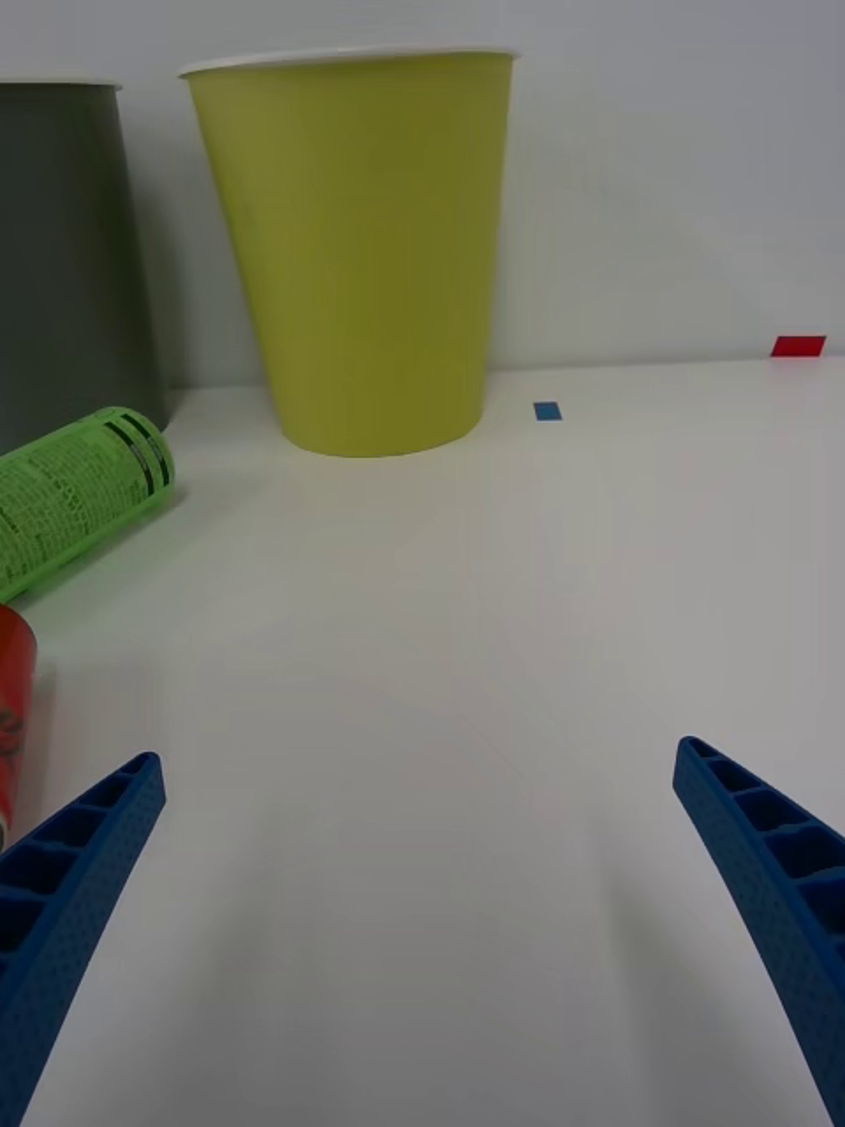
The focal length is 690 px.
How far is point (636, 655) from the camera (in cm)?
29.7
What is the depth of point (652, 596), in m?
0.332
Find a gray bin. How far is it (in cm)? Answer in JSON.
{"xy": [64, 245], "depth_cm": 42.9}
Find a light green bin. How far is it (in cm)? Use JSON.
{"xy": [370, 245], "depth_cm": 40.0}
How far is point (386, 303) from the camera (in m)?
0.422
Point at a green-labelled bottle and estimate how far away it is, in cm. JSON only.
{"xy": [78, 493], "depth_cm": 36.0}
